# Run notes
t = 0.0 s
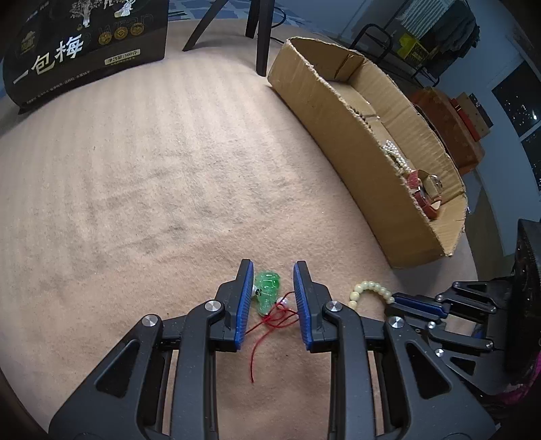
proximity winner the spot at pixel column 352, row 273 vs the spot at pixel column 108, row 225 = The spot at pixel column 108, row 225.
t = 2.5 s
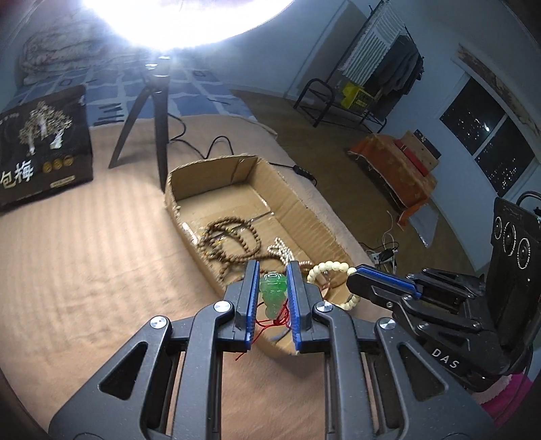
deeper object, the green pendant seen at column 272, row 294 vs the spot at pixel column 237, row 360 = The spot at pixel column 237, row 360.
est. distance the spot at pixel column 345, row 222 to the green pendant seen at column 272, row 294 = 98.3 cm.
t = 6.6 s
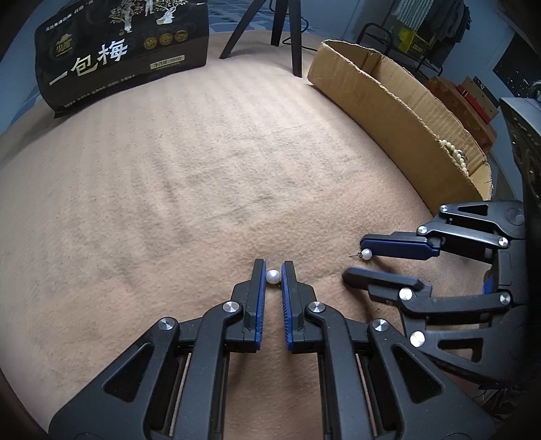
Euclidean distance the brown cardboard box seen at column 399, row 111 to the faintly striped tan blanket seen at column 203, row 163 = 18.0 cm.
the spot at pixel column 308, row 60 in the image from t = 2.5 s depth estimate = 163.2 cm.
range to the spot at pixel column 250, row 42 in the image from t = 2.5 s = 125.3 cm.
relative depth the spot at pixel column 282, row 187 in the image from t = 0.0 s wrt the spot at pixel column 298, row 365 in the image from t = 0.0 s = 4.7 cm.
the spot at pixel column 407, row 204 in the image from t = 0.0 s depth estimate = 13.0 cm.
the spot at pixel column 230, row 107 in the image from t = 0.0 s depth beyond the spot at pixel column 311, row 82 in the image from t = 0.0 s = 3.1 cm.
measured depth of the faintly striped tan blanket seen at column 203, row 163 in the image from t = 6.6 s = 15.1 cm.
